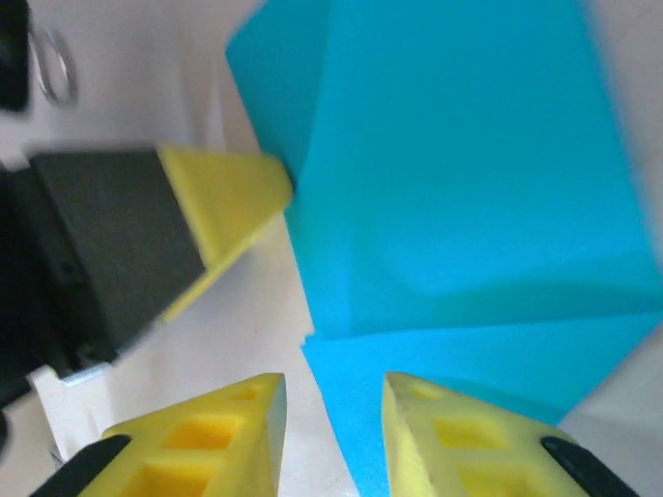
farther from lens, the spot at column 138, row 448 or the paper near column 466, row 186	the paper near column 466, row 186
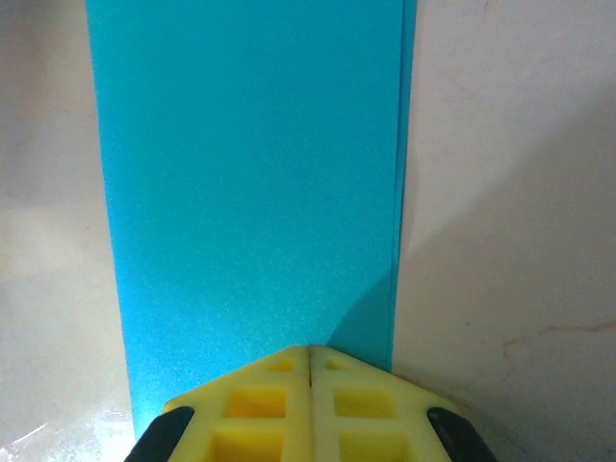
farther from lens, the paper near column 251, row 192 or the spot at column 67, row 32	the spot at column 67, row 32
